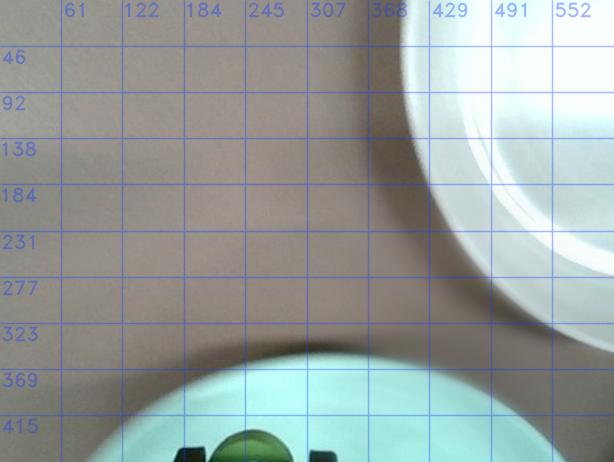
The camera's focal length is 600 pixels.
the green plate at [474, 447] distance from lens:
0.209 m.
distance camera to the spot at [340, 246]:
0.206 m.
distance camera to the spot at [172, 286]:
0.204 m.
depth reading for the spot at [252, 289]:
0.206 m.
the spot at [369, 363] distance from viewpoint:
0.192 m.
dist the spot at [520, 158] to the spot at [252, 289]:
0.099 m.
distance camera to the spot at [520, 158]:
0.199 m.
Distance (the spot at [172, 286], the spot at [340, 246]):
0.059 m.
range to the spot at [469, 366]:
0.216 m.
